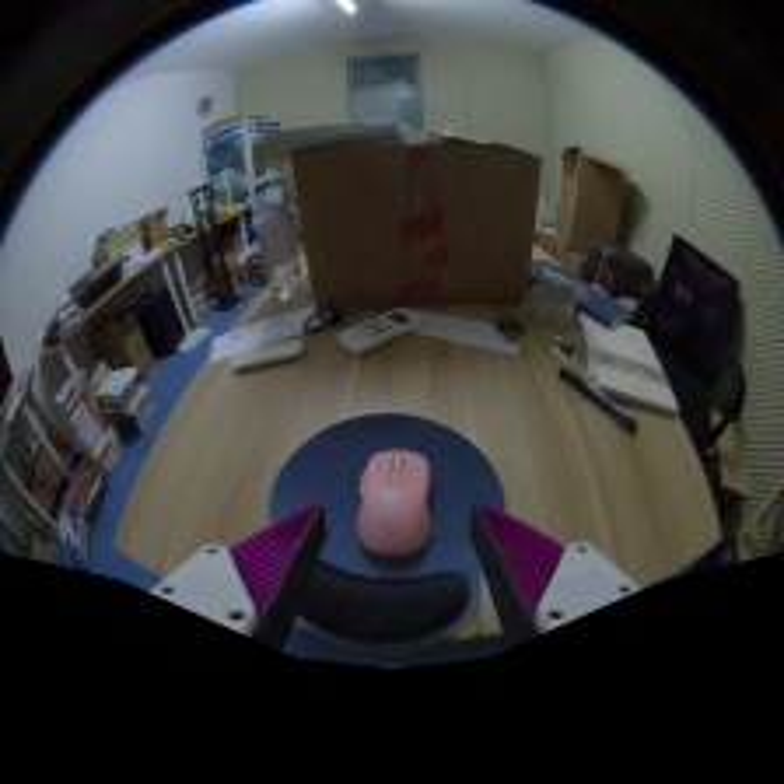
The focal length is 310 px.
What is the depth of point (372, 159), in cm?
36.9
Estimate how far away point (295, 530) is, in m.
0.124
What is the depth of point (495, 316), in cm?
52.6
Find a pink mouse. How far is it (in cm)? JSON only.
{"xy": [393, 519], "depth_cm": 22.9}
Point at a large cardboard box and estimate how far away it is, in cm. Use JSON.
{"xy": [449, 222], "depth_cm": 44.5}
